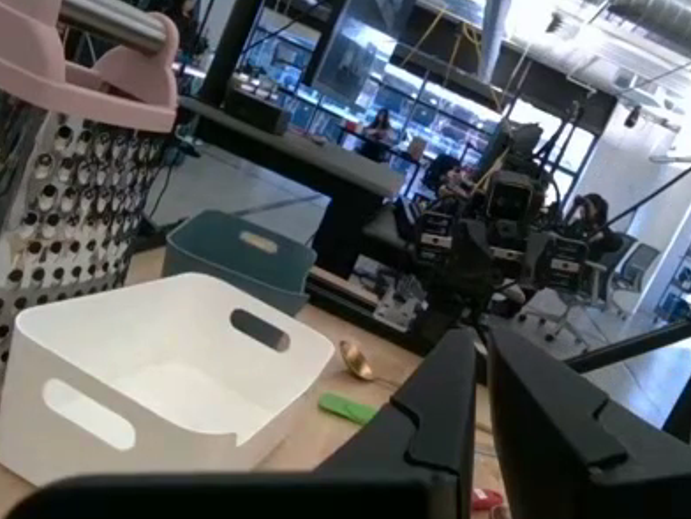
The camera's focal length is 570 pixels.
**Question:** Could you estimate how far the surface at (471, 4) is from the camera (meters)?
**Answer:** 4.815 m

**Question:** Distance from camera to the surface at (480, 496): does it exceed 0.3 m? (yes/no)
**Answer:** yes

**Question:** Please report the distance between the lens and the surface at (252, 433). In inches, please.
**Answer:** 13.5 in

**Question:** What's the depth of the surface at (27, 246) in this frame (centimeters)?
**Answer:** 34.7 cm

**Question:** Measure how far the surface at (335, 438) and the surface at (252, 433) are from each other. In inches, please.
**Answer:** 6.4 in

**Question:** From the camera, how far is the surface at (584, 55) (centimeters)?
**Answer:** 478.3 cm

